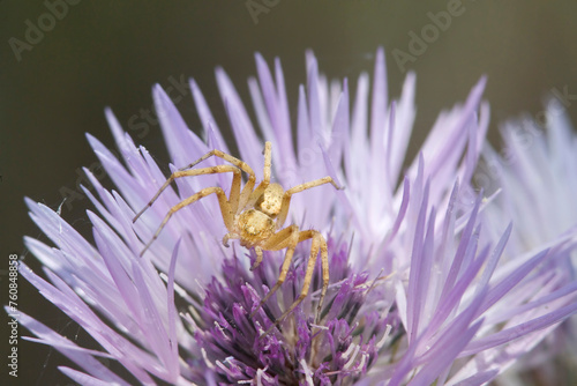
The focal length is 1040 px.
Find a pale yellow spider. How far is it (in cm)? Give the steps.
Pixel: (255, 219)
Edge pixels: (188, 165), (327, 274)
Span in pixels = √((327 - 188)² + (274 - 165)²) = 177 px
Physical span ≈ 1.2 cm
Distance from the camera = focal length · physical span / span in pixels = 1040 · 1.2 / 177 = 7.1 cm
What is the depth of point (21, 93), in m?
0.095
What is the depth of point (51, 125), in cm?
10.0
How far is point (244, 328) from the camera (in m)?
0.066
